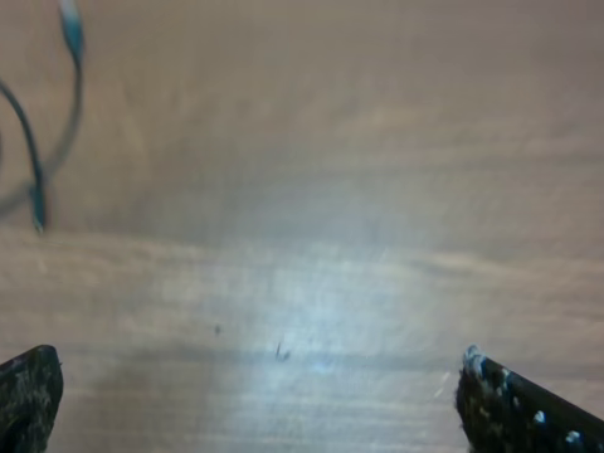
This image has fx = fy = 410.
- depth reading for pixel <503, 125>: 0.352 m
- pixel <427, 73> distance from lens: 0.360 m
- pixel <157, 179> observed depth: 0.287 m
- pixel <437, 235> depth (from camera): 0.307 m
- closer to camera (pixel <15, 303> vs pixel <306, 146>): Pixel <15, 303>
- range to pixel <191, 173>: 0.293 m
